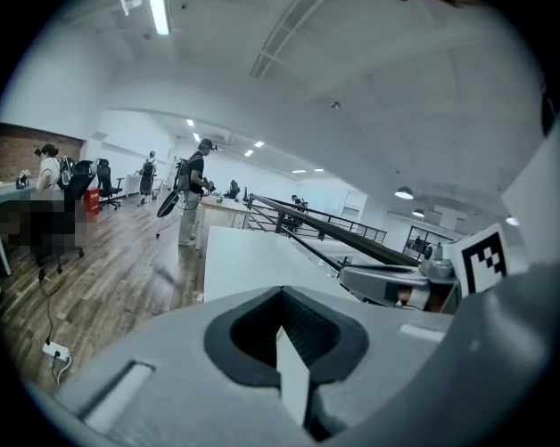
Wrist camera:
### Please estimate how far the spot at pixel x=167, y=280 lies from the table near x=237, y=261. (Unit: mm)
Going straight from the spot at pixel x=167, y=280 to the table near x=237, y=261 covers 1213 mm.

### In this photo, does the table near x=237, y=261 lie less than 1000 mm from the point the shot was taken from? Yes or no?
yes

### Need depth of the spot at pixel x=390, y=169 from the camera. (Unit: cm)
The distance from the camera to the spot at pixel x=390, y=169 is 358.2 cm.

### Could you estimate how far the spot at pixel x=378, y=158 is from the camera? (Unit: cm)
The camera is separated from the spot at pixel x=378, y=158 by 332.5 cm.

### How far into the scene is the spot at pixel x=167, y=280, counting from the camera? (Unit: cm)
From the viewpoint of this photo, the spot at pixel x=167, y=280 is 112.8 cm away.

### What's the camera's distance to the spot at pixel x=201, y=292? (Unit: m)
In camera coordinates, the spot at pixel x=201, y=292 has a depth of 1.178 m.

